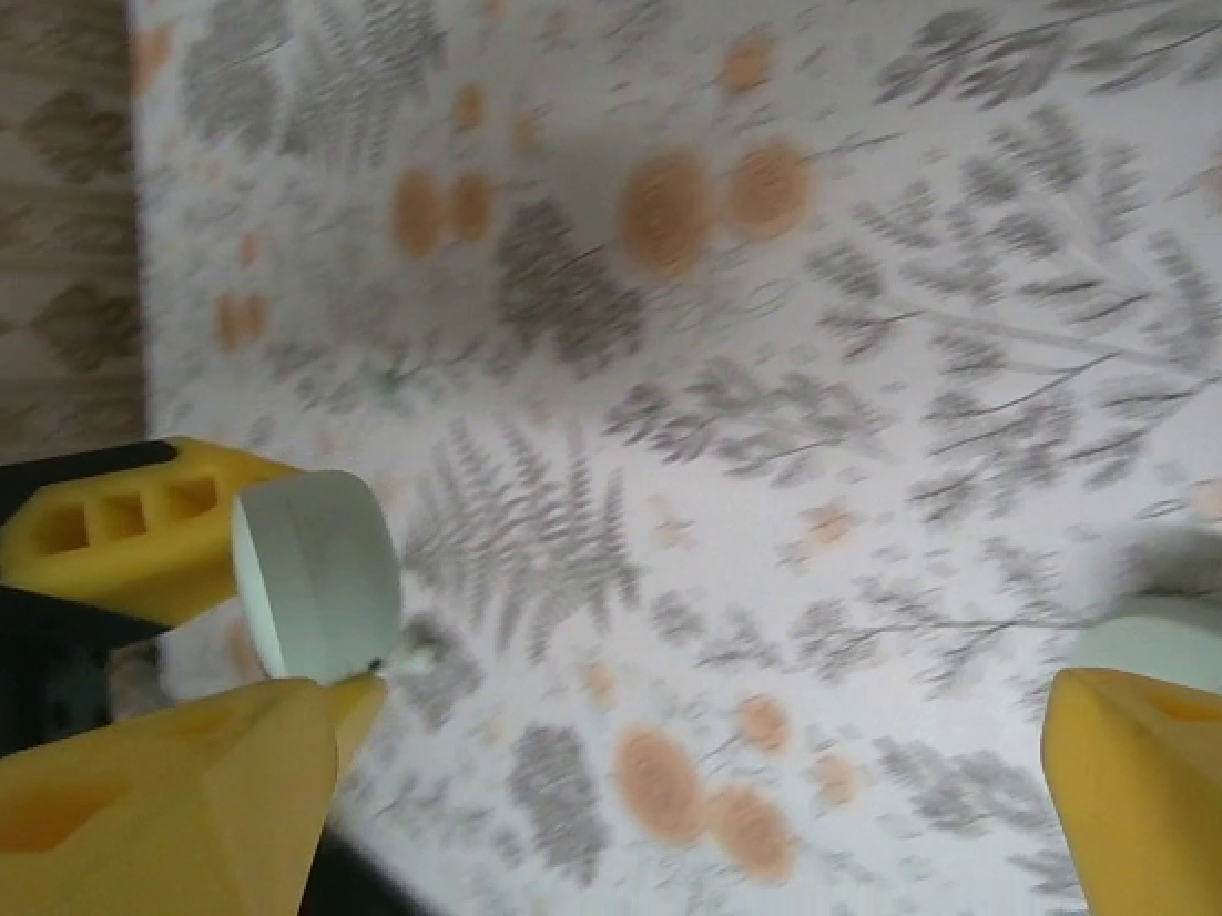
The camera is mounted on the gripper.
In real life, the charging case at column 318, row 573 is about 4.0 centimetres long.
